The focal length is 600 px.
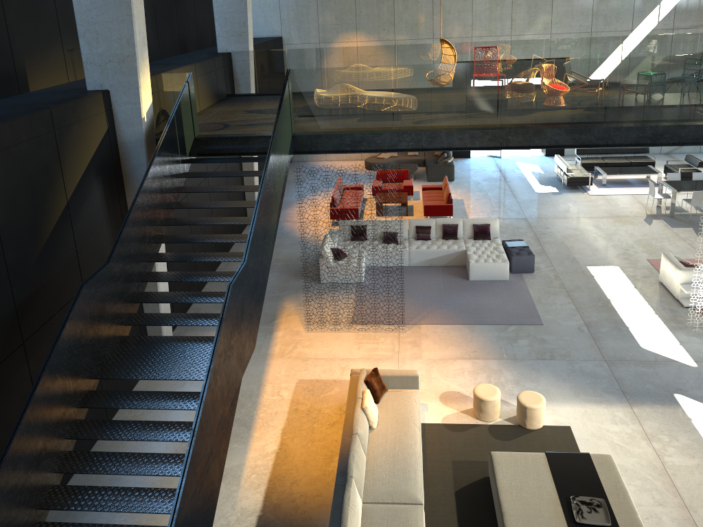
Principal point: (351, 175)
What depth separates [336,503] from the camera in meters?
6.76

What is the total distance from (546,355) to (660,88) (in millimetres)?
6214

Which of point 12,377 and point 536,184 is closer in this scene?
point 12,377

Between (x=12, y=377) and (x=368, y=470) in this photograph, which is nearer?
(x=12, y=377)

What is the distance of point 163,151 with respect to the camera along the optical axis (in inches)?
362

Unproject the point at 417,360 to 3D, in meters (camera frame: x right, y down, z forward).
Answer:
(1.14, 3.20, 10.40)

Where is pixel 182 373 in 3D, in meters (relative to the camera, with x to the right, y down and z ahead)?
(-1.97, 2.31, 7.03)

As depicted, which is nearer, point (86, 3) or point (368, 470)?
point (368, 470)

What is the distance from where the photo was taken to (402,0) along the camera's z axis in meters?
21.8

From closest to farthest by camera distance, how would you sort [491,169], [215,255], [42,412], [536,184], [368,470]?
[42,412] → [368,470] → [215,255] → [536,184] → [491,169]

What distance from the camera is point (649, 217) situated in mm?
16415

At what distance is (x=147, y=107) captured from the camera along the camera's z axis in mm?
9597

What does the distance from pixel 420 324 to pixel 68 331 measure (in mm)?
6748

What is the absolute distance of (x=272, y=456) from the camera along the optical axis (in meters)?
8.34

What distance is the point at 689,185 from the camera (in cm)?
1646

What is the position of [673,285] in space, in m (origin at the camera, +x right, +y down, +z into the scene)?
(6.47, 2.21, 12.13)

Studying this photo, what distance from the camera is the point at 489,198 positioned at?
60.7 feet

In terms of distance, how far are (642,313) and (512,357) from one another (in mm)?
3082

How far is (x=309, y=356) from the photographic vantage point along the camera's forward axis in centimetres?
1067

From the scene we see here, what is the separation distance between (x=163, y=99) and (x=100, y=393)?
16531 mm

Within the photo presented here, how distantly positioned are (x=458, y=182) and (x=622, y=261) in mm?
7114

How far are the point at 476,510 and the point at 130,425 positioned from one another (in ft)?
13.8

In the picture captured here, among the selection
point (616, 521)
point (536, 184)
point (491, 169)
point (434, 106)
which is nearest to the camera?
point (616, 521)
